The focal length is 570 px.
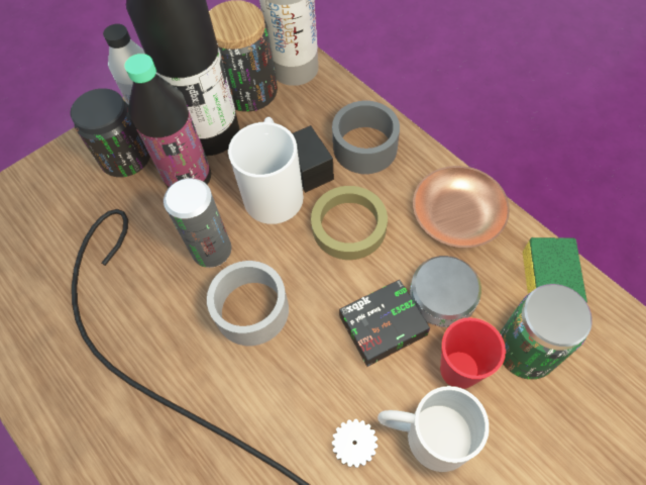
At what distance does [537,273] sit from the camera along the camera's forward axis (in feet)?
2.233

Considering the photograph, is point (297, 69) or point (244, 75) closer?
point (244, 75)

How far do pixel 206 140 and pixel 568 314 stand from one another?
0.522 metres

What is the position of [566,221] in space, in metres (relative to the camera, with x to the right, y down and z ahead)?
(0.684, -0.058, 1.567)

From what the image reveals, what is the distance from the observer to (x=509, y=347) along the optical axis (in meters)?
0.626

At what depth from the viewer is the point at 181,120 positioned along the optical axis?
0.687 metres

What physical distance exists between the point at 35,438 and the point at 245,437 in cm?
23.7

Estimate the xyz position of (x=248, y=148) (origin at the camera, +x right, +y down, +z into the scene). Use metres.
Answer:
(-0.096, -0.123, 0.743)

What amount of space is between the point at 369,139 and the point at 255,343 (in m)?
0.344

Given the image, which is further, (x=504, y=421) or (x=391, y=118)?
(x=391, y=118)

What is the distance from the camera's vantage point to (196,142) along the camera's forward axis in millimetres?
740

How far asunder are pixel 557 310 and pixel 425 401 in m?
0.164

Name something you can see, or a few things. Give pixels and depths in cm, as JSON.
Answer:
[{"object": "block", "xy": [313, 160], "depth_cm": 75.9}, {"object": "sponge", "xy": [553, 264], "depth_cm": 68.5}, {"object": "box", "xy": [384, 322], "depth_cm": 67.2}, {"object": "mug", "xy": [264, 158], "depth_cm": 77.5}]

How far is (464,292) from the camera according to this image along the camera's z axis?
2.225ft

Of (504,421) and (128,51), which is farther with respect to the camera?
(128,51)

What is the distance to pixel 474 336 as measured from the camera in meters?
0.635

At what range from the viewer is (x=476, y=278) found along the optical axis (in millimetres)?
686

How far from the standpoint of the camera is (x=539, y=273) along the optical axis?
68.0 centimetres
